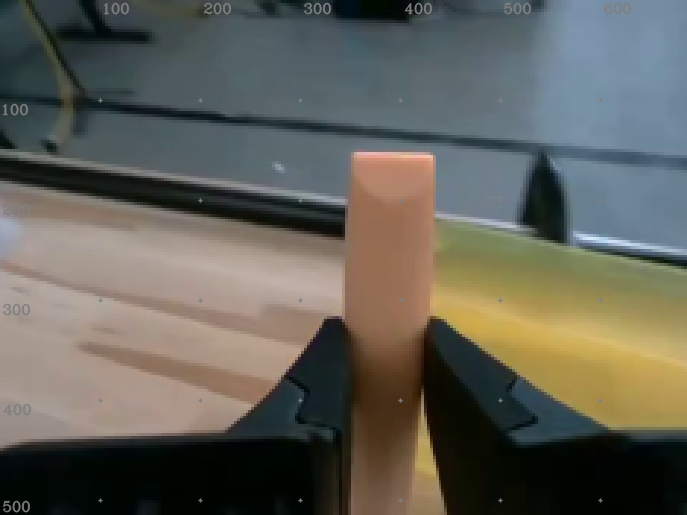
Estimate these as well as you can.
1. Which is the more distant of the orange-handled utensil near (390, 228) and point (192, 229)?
point (192, 229)
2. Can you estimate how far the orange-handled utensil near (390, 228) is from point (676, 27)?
2.89m
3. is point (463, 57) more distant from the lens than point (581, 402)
yes
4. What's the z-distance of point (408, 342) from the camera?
0.09m
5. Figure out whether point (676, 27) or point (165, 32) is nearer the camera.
point (676, 27)
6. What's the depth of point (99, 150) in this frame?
2.11m
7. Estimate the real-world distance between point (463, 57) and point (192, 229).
2.23m
